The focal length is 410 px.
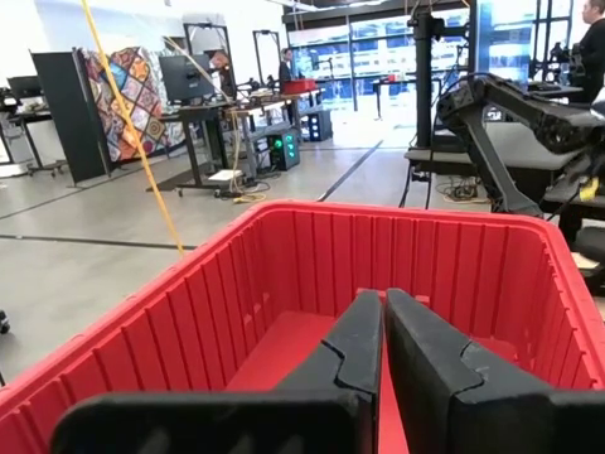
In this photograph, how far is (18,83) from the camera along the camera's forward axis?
520.3 centimetres

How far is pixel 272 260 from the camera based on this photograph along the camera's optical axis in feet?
2.162

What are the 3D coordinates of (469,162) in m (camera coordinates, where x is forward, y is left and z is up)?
(1.109, -0.470, 0.183)

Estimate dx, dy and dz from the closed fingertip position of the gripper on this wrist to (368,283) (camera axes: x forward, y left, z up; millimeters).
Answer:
(533, -85, -69)

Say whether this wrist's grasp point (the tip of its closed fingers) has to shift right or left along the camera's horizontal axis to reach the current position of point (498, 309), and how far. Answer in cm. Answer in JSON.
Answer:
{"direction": "right", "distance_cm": 27.0}

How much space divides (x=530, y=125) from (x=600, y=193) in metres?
0.148

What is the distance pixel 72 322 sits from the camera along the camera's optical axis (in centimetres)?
235.1

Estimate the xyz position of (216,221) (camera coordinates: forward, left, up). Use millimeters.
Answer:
(3586, 730, 48)

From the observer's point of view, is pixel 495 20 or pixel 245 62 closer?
pixel 495 20

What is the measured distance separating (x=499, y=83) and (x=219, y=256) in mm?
548

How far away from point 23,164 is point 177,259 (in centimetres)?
407.8

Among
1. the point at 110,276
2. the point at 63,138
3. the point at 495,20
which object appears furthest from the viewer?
the point at 63,138

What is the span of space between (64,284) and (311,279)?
104.48 inches

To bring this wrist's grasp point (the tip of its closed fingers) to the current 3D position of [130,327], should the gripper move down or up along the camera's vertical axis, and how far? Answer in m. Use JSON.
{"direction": "down", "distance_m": 0.074}

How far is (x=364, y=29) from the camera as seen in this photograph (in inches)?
214.33

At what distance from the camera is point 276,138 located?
495.3 cm

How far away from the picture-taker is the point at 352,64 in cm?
564.8

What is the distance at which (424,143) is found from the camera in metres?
1.249

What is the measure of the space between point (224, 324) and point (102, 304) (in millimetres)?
2230

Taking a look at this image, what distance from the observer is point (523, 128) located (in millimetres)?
1374

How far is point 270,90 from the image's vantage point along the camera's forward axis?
213.74 inches

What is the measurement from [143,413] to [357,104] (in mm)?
6135

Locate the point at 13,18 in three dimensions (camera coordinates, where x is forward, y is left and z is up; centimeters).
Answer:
(511.4, 337.6, 244.9)

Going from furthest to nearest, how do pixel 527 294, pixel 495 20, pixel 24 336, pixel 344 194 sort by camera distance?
pixel 344 194, pixel 24 336, pixel 495 20, pixel 527 294

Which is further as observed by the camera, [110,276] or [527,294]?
[110,276]

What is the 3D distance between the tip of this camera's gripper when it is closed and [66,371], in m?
0.330

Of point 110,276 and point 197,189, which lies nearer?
point 110,276
